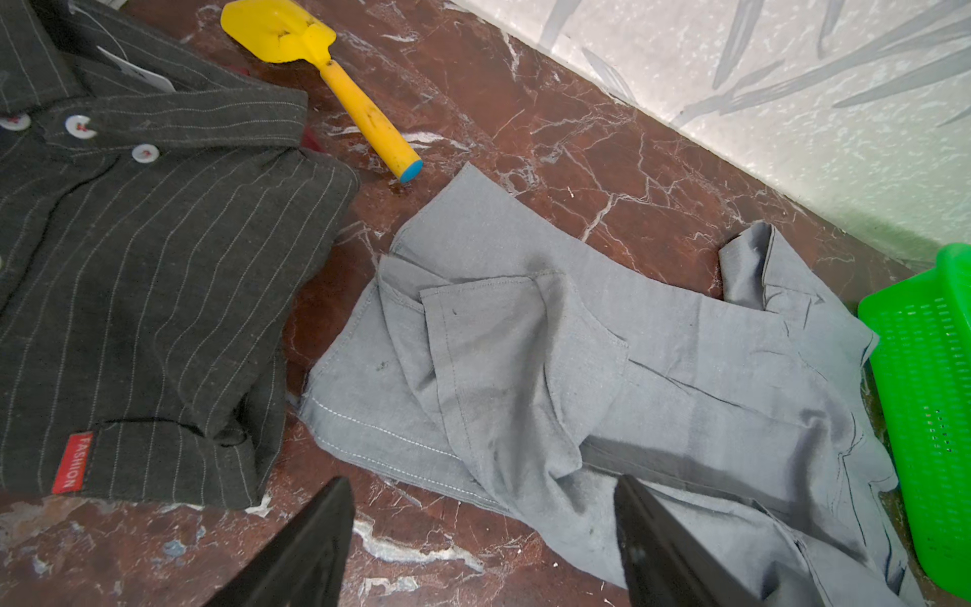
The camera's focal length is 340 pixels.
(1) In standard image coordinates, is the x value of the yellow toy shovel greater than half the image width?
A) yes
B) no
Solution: B)
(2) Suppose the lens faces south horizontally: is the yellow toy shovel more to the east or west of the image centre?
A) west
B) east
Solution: B)
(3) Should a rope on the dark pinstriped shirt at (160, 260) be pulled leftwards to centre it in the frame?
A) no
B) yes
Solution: A)
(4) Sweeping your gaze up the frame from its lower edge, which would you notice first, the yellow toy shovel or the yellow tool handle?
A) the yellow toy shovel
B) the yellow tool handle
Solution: B)
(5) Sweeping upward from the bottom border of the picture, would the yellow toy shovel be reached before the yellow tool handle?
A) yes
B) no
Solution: B)
